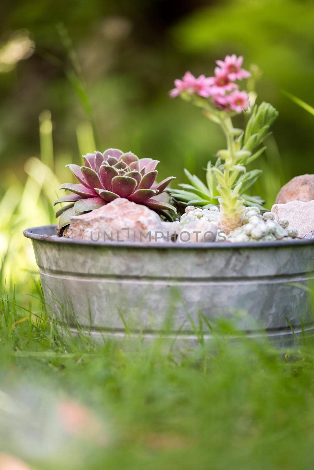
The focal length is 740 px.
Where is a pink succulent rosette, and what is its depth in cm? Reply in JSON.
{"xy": [112, 183], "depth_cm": 63.1}
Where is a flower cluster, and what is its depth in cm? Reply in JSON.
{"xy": [218, 85], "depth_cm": 56.3}
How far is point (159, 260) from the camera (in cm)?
56.0
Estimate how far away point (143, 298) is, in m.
0.570
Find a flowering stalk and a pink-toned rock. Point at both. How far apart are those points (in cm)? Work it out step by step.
Flowering stalk: at (237, 140), depth ≈ 59.7 cm
Pink-toned rock: at (117, 224), depth ≈ 60.1 cm
Difference in the image plane ≈ 11.8 cm
Depth difference = 60.1 − 59.7 = 0.4 cm
Straight-line distance = √(difference in the image plane² + depth difference²) = √(11.8² + 0.4²) = 11.8 cm
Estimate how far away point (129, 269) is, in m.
0.567
